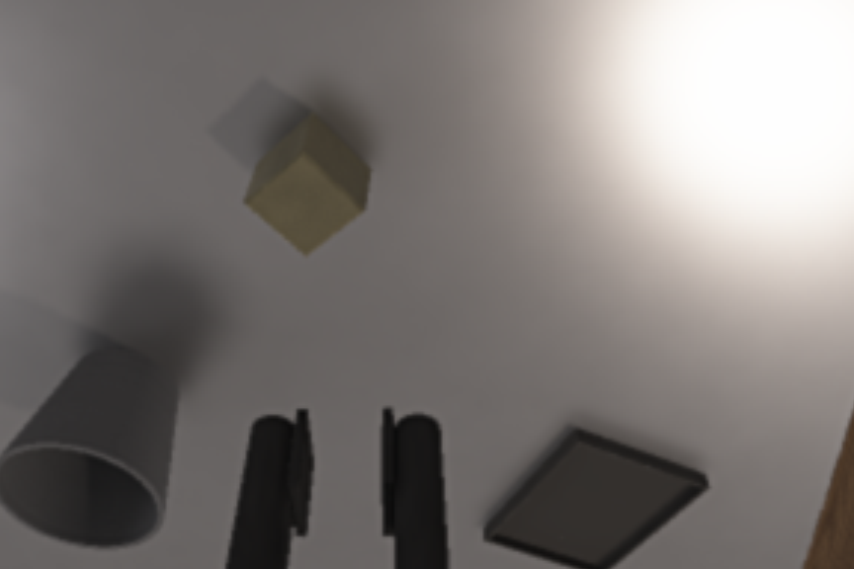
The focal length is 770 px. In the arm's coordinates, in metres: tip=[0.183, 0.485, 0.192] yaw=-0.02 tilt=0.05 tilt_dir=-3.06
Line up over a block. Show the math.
Block: at (309, 185)
Where the gripper would land: (395, 41)
Offset right in the picture ≈ -0.031 m
Offset up in the picture ≈ -0.041 m
Picture right, in the arm's axes = (cos(yaw), sin(yaw)) = (cos(-0.02), sin(-0.02)) = (1.000, -0.020)
Picture up, in the arm's axes = (-sin(yaw), cos(yaw)) = (0.020, 1.000)
Move = offset right * picture right + offset up * picture up = -0.031 * (1.000, -0.020) + (-0.041) * (0.020, 1.000) = (-0.032, -0.040) m
Target = tip + move = (0.183, 0.485) + (-0.032, -0.040) = (0.151, 0.445) m
Length of the move = sqrt((-0.032)^2 + (-0.040)^2) = 0.051 m
Lined up before moving (within 0.02 m)? 0.051 >= 0.02, so no
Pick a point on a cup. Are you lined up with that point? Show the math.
Cup: at (105, 422)
Where the gripper would land: (395, 41)
Offset right in the picture ≈ -0.133 m
Offset up in the picture ≈ -0.152 m
Picture right, in the arm's axes = (cos(yaw), sin(yaw)) = (cos(-0.02), sin(-0.02)) = (1.000, -0.020)
Picture up, in the arm's axes = (-sin(yaw), cos(yaw)) = (0.020, 1.000)
Move = offset right * picture right + offset up * picture up = -0.133 * (1.000, -0.020) + (-0.152) * (0.020, 1.000) = (-0.136, -0.149) m
Target = tip + move = (0.183, 0.485) + (-0.136, -0.149) = (0.047, 0.336) m
Length of the move = sqrt((-0.136)^2 + (-0.149)^2) = 0.202 m
Lined up (within 0.02 m)? 0.202 >= 0.02, so no
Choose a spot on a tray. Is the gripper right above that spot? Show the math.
Tray: at (594, 505)
Where the gripper would land: (395, 41)
Offset right in the picture ≈ 0.114 m
Offset up in the picture ≈ -0.271 m
Picture right, in the arm's axes = (cos(yaw), sin(yaw)) = (cos(-0.02), sin(-0.02)) = (1.000, -0.020)
Picture up, in the arm's axes = (-sin(yaw), cos(yaw)) = (0.020, 1.000)
Move = offset right * picture right + offset up * picture up = 0.114 * (1.000, -0.020) + (-0.271) * (0.020, 1.000) = (0.109, -0.273) m
Target = tip + move = (0.183, 0.485) + (0.109, -0.273) = (0.292, 0.212) m
Length of the move = sqrt(0.109^2 + (-0.273)^2) = 0.294 m
Lined up (within 0.02 m)? 0.294 >= 0.02, so no
